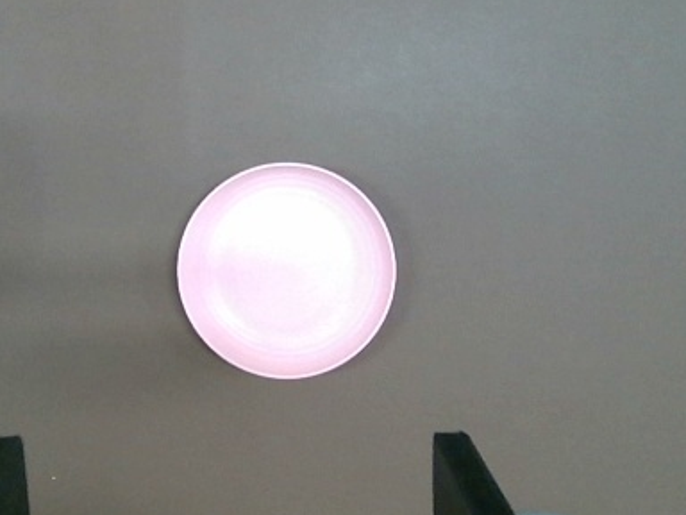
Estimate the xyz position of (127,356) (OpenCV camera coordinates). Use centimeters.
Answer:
(-20.5, 9.4, 65.2)

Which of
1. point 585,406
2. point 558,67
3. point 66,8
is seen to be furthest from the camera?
point 585,406

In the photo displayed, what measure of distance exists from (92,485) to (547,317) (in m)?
0.464

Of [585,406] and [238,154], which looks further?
[585,406]

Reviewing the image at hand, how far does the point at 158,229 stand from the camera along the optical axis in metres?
0.636

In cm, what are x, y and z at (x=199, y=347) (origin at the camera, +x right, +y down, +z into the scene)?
(-13.7, 8.5, 65.5)

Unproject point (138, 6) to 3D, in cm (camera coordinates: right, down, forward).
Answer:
(-18.7, -23.0, 60.3)

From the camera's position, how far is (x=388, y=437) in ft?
2.233

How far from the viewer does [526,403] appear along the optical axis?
2.245 feet

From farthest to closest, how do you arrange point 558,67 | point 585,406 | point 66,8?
point 585,406 → point 558,67 → point 66,8

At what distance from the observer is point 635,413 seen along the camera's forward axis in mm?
693

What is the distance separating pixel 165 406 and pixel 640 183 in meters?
0.491

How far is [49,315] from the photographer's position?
641mm

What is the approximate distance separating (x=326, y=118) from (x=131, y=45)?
0.192 meters

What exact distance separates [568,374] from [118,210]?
450 mm

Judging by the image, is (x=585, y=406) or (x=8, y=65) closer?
(x=8, y=65)

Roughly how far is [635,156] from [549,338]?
0.610 feet

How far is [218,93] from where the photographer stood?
0.620 metres

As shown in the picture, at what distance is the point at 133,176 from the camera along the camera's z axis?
24.66 inches

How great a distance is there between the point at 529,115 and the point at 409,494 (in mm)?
375

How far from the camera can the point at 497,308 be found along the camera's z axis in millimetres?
669

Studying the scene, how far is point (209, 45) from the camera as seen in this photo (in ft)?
2.011

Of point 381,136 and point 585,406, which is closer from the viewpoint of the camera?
point 381,136
